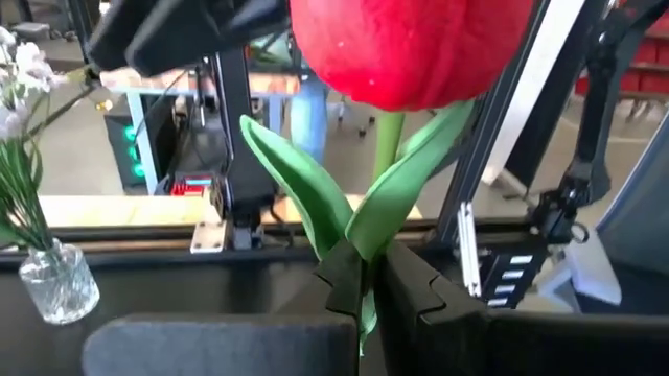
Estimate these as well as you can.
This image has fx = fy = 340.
How far is the spot at (594, 72) from me, looking through this camera?
A. 21.5 inches B. 39.8 inches

A.

How far is the red tulip at pixel (408, 47) from me, looking through this camera?
A. 4.0 inches B. 1.2 inches C. 1.8 inches D. 2.7 inches

D.

How far is the spot at (55, 55) from me, looking through this camera?
A. 339.1 inches B. 1615.7 inches C. 155.3 inches D. 740.2 inches

C.

How far is the spot at (134, 245) from me, looking through this camera?
A. 33.4 inches B. 21.5 inches

B.

How far is the spot at (401, 78) from me, looking through this camera?
A. 2.9 inches B. 6.2 inches

A.

How far is the spot at (143, 263) from me, looking through this camera?
A. 21.0 inches B. 42.4 inches C. 85.6 inches

A.

What's the camera's distance to the spot at (96, 203)?
A. 24.9 inches B. 12.4 inches

A.

Calculate the distance from the red tulip at pixel (408, 47) to the spot at (55, 55).
A. 210.2 inches B. 442.7 inches

A.

